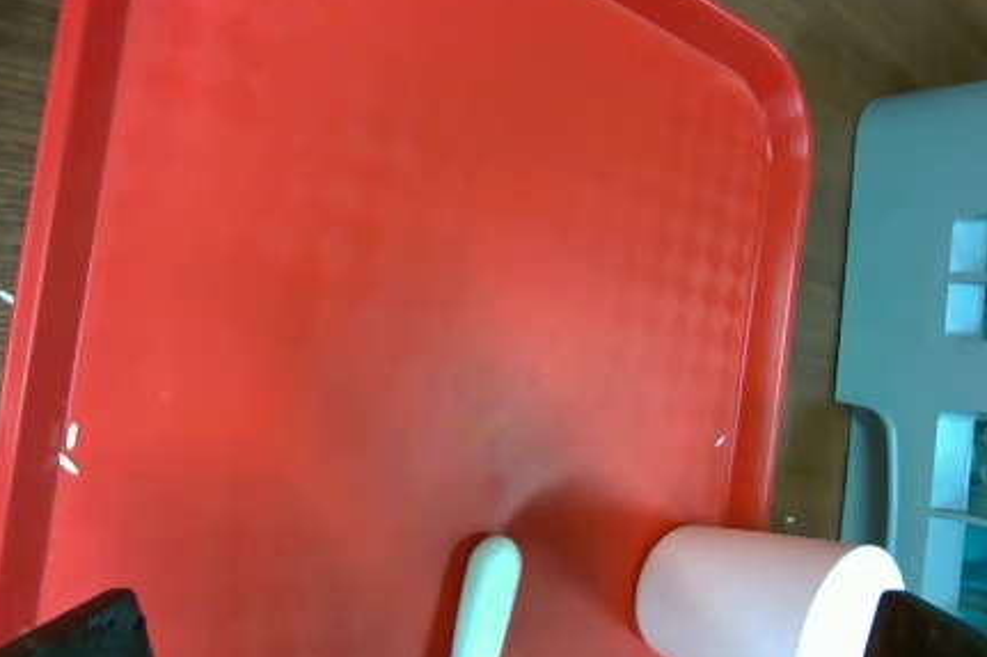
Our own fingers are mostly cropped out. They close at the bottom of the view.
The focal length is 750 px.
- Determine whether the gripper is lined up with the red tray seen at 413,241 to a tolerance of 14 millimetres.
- No.
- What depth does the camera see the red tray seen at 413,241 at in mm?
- Roughly 245 millimetres.
